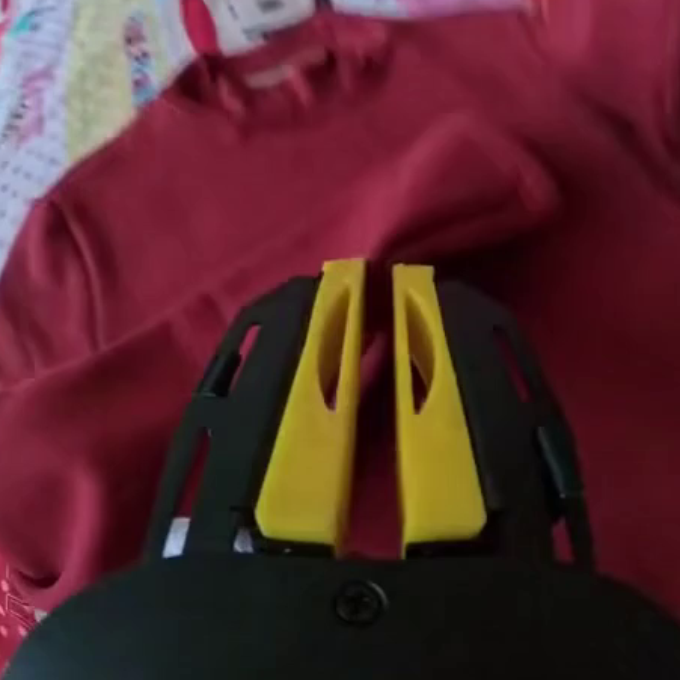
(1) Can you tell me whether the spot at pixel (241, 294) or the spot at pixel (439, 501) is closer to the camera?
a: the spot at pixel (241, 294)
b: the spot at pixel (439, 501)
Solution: b
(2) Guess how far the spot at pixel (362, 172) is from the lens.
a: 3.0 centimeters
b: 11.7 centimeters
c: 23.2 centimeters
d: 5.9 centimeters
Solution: c
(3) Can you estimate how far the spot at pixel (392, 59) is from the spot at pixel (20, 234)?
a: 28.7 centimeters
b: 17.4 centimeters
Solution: a
